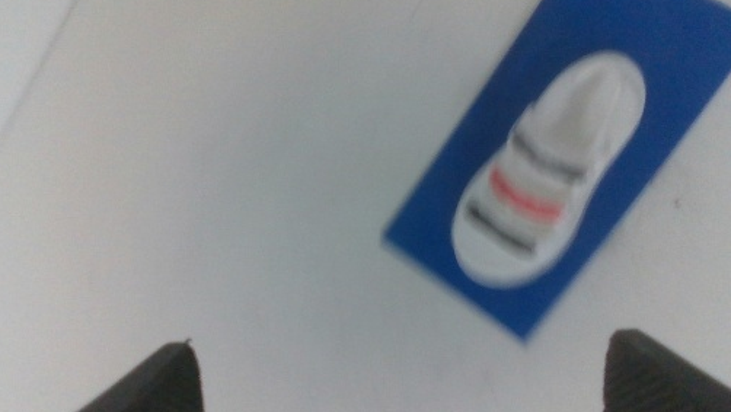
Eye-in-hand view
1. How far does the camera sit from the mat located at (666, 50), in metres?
Its depth is about 0.313 m.
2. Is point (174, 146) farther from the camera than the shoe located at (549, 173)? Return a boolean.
true
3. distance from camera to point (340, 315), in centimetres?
Close to 37.3 cm.
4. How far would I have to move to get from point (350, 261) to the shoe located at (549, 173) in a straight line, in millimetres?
Best guess: 127 mm.
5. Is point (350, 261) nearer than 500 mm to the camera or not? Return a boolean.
true
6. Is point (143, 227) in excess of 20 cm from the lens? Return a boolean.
true
